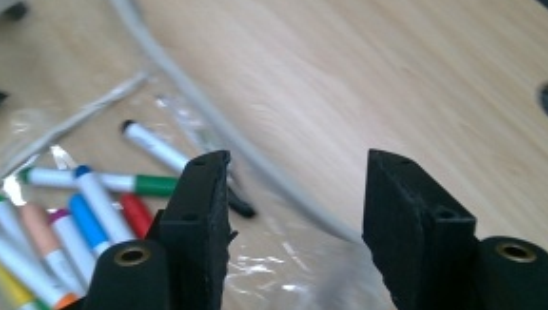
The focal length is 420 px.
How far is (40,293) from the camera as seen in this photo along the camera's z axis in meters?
0.284

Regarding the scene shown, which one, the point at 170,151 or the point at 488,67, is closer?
the point at 170,151

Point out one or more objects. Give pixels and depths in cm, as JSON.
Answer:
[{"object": "markers", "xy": [67, 219], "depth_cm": 30.9}]

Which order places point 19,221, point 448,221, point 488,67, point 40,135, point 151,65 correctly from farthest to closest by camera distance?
point 488,67 → point 151,65 → point 40,135 → point 19,221 → point 448,221

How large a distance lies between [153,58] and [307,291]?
24.8 centimetres

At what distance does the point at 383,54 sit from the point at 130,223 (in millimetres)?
282

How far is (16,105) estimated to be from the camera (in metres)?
0.353

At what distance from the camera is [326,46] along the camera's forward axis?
40.7 centimetres

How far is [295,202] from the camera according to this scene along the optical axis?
344 millimetres

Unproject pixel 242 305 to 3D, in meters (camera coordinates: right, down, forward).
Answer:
(-0.024, 0.113, 0.309)

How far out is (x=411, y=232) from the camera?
7.7 cm

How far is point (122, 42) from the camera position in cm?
38.7

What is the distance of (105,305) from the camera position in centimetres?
5.6

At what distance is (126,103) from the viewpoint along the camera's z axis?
36.2cm

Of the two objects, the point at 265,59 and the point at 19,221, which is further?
the point at 265,59

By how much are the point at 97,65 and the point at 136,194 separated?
136mm

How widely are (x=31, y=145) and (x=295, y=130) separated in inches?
8.80

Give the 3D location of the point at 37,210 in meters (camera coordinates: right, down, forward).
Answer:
(-0.186, 0.043, 0.317)
